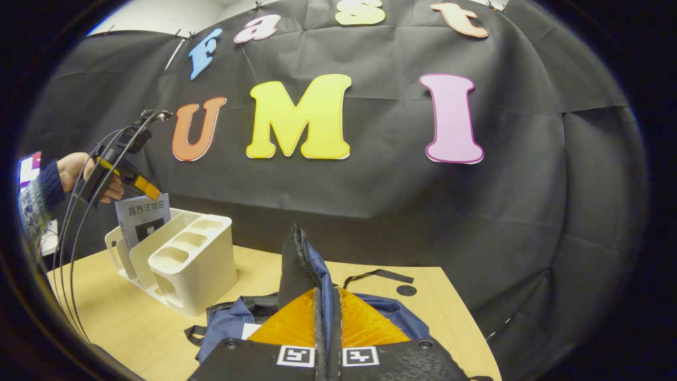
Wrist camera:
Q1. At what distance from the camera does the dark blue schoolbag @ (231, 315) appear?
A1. I'd estimate 319 millimeters.

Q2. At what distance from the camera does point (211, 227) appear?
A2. I'd estimate 463 millimeters.

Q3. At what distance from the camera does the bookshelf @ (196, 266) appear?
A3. I'd estimate 327 millimeters.

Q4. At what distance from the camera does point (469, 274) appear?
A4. I'd estimate 556 millimeters.

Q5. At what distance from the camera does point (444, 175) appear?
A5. I'd estimate 528 millimeters.

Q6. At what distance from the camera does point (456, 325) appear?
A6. I'd estimate 335 millimeters.

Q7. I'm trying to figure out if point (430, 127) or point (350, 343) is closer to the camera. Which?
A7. Point (350, 343) is closer to the camera.

